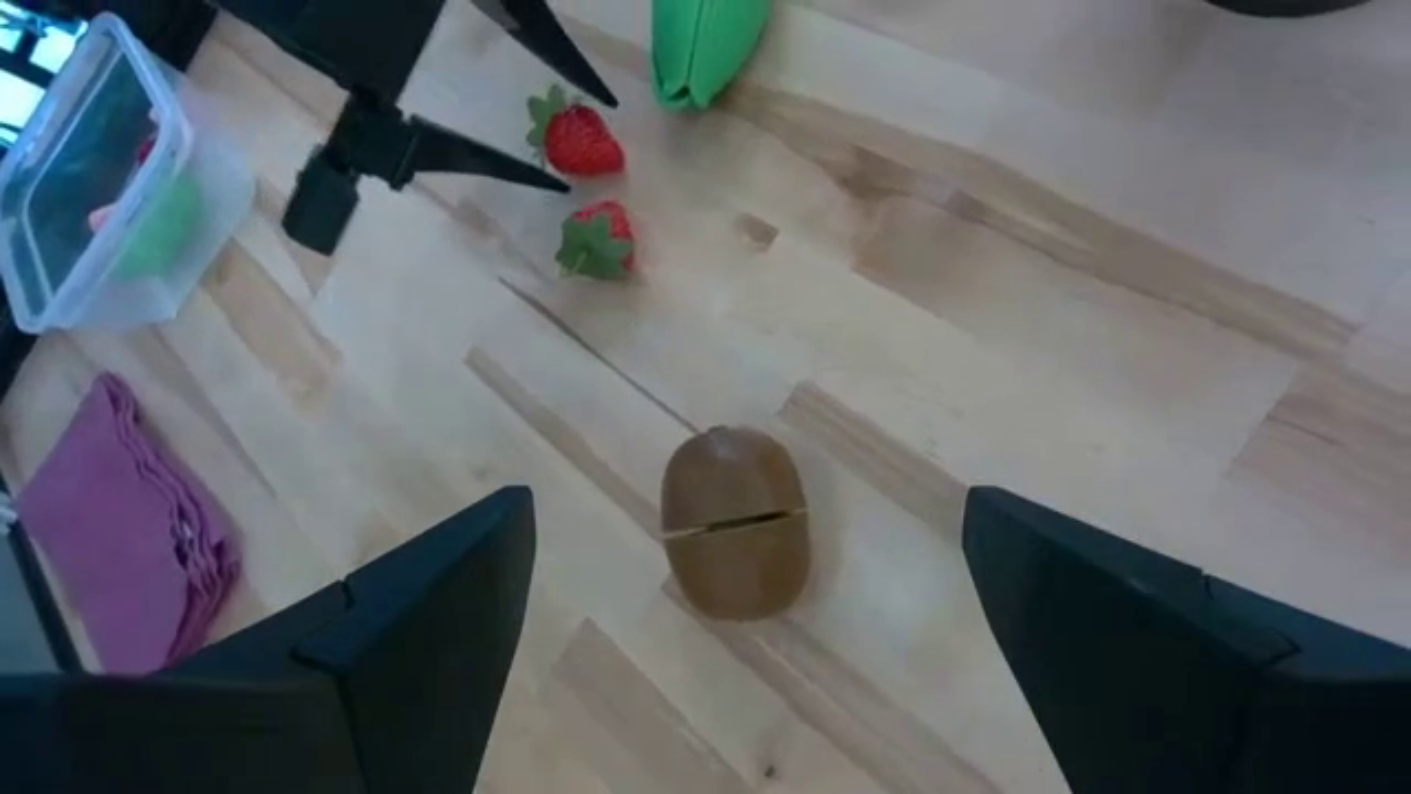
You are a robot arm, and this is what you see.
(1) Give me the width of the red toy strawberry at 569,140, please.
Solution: around 0.031m
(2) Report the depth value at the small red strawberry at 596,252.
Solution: around 0.299m
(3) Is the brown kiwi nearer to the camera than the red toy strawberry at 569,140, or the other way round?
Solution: the brown kiwi
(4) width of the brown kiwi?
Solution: around 0.047m
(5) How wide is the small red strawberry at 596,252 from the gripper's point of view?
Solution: around 0.030m
